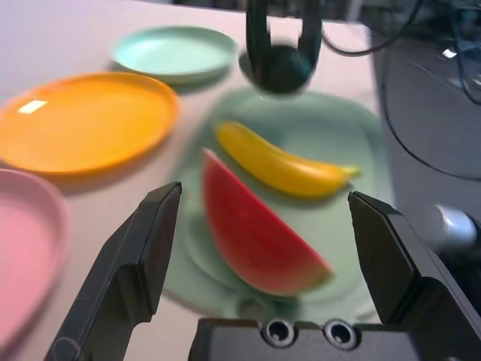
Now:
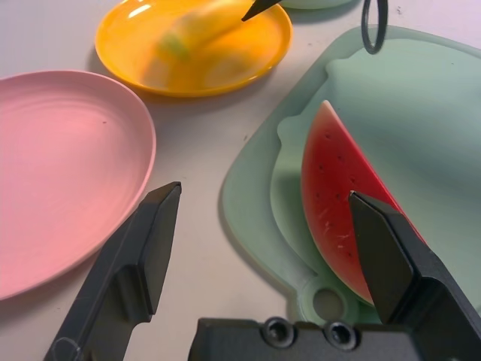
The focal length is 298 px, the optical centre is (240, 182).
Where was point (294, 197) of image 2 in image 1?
[204, 232]
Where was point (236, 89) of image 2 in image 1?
[137, 155]
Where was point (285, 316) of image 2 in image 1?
hidden
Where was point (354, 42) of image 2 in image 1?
[230, 101]
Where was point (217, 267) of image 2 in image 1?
hidden
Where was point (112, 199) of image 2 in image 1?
[25, 280]
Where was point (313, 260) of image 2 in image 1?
[229, 279]
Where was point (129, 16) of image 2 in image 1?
[21, 109]
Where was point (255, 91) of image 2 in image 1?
[155, 153]
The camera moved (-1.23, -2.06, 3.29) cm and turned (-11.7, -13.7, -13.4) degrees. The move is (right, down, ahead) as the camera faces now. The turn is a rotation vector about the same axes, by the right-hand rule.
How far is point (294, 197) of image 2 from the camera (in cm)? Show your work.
Match in image 1: (204, 232)
Lens distortion: small
With the camera's turn undone = (204, 232) rotated by (11.7, 13.7, 13.4) degrees = (272, 170)
Shift in y = 170 − 197 = -27 px
Pixels from centre = 170 − 182 = -12 px
Depth = (focal length × move down − pixels from centre × move ahead) / shift = (298 × (-2.06) − (-12) × 3.29) / (-27) = (-613.88 − (-39.48)) / (-27) = -574.4 / (-27) = 21.3 cm
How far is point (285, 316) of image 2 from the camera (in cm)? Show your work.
Match in image 1: hidden, so can't triangulate
Estimated depth ≈ 17.0 cm
